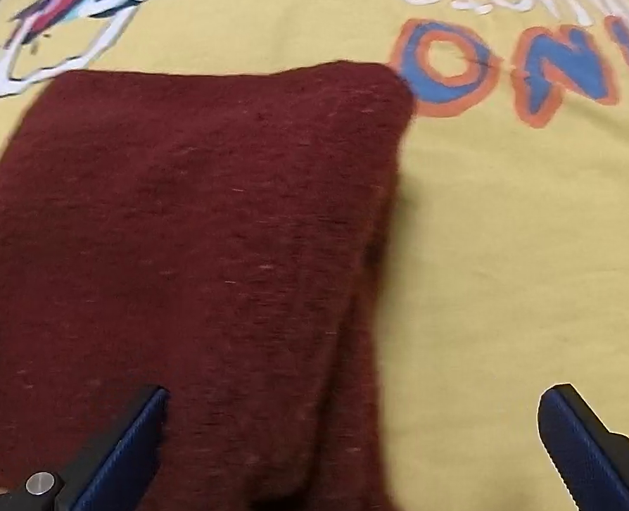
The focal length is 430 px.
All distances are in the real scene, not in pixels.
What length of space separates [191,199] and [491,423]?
0.517 ft

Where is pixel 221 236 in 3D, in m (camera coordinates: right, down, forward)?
(-0.032, -0.007, 0.147)

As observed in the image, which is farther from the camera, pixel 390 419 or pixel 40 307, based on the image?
pixel 390 419

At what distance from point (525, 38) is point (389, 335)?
258 millimetres

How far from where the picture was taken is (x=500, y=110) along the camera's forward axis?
9.78 inches

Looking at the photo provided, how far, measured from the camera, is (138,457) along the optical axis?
0.287 feet

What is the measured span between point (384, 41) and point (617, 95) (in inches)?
7.00

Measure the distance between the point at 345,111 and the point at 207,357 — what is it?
0.106 metres

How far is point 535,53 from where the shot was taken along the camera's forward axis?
0.887 feet

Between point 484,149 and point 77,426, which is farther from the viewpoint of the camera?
point 484,149

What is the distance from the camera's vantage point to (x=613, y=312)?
0.181 m

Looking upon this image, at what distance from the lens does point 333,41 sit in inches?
12.02

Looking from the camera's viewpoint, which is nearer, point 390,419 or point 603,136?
point 390,419

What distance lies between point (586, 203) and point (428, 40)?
0.555ft

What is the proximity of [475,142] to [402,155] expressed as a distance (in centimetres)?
4.6

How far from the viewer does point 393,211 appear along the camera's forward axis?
9.01 inches

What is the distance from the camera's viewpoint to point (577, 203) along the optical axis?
8.30 inches

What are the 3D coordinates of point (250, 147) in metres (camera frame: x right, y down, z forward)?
(-0.025, -0.042, 0.165)

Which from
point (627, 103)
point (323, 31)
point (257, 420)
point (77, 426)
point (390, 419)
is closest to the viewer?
point (257, 420)

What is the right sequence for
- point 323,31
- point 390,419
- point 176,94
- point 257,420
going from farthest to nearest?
point 323,31, point 176,94, point 390,419, point 257,420

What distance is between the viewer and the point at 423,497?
0.535 feet

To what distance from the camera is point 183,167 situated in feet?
0.558

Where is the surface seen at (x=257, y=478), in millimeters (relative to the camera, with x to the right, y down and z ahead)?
(-17, 62, 110)
